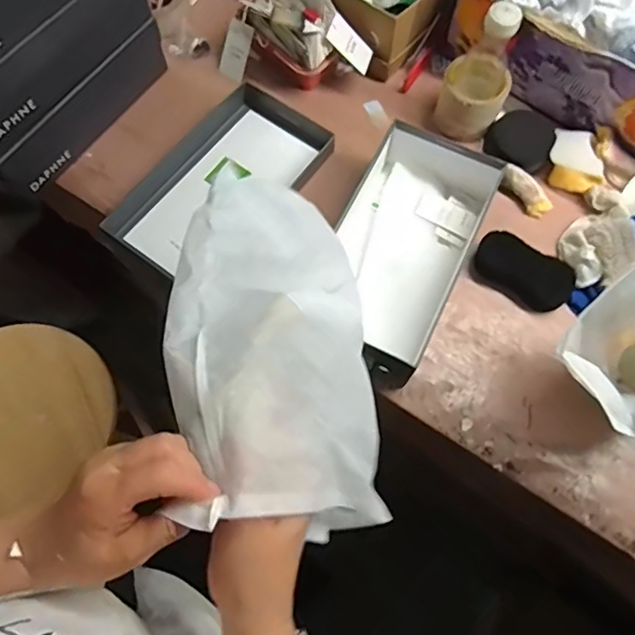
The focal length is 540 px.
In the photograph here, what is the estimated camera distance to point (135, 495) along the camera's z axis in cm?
29.9

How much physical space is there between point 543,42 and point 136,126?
0.580 meters

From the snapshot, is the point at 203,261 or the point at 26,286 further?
the point at 26,286

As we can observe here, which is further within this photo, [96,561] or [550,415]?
[550,415]

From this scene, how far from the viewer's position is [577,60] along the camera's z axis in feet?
2.249

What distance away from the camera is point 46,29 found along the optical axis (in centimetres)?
62.4

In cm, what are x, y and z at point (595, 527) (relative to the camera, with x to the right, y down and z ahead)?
(31.5, 23.8, 60.7)

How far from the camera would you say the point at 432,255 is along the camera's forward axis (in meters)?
0.714

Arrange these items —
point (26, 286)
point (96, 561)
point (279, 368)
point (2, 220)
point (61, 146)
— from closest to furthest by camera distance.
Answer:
point (96, 561) → point (279, 368) → point (61, 146) → point (2, 220) → point (26, 286)

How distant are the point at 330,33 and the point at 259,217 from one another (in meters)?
0.390

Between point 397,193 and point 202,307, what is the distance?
39.0 cm

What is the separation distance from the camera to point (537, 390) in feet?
2.182

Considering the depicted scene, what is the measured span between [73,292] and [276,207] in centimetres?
84.5

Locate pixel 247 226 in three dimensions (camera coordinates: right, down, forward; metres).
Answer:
(-0.063, -0.081, 0.480)

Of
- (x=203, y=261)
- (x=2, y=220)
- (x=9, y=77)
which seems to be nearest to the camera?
(x=203, y=261)

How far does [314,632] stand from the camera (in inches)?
34.48

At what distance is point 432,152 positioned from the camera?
70.8 centimetres

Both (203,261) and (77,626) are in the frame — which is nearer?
(77,626)

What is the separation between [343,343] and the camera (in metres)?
0.442

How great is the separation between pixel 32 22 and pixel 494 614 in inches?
48.72

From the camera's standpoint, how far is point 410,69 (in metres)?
0.829

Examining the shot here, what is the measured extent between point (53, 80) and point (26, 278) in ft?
1.853

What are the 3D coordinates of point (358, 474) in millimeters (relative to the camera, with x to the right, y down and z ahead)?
(30, 116, 396)
